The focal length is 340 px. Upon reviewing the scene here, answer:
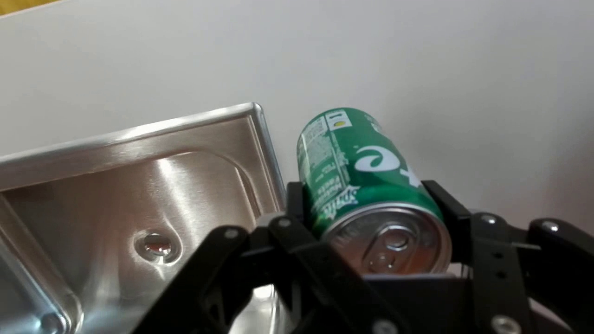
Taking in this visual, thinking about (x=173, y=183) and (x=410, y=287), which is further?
(x=173, y=183)

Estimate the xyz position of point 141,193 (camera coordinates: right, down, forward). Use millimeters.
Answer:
(-219, 42, 467)

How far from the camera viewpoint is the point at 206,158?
43.2 centimetres

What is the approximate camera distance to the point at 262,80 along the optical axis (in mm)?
291

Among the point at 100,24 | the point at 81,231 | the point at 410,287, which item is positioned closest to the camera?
the point at 410,287

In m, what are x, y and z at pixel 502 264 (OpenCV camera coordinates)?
(0.054, 0.027, 0.091)

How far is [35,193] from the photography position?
466 millimetres

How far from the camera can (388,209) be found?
128 mm

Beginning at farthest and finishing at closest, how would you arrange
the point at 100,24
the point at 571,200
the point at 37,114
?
the point at 571,200, the point at 37,114, the point at 100,24

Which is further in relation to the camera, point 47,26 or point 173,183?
point 173,183

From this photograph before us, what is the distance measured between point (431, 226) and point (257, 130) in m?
0.206

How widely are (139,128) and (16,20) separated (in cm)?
12.1

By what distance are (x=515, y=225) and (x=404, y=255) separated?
286 mm

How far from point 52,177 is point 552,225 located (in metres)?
0.393

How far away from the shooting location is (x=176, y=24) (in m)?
0.270

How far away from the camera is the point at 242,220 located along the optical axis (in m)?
0.479

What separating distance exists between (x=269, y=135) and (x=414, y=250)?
20.2 cm

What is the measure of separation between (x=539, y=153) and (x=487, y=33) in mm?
130

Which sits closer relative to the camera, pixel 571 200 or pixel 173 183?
pixel 571 200

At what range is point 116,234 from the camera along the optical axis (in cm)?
50.2

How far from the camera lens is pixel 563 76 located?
11.26 inches

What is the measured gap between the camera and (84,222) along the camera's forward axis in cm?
49.1

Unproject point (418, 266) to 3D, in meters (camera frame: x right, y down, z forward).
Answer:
(0.049, 0.043, 0.141)
